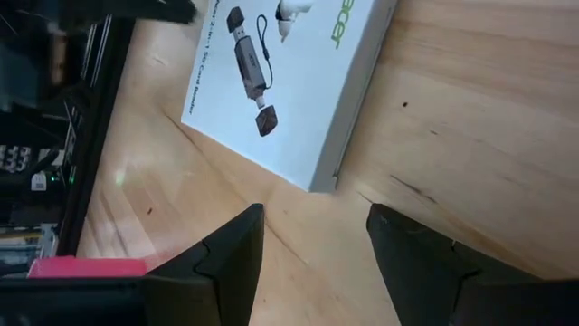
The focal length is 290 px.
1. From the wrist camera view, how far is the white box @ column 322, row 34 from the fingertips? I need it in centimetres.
approx 7.0 centimeters
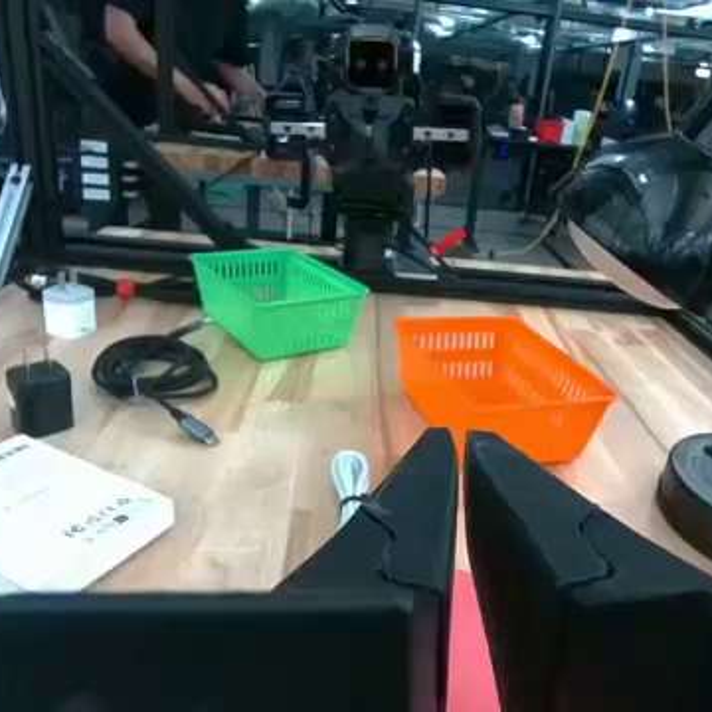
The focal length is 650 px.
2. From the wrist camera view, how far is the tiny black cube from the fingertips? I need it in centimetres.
approx 37.9 centimeters
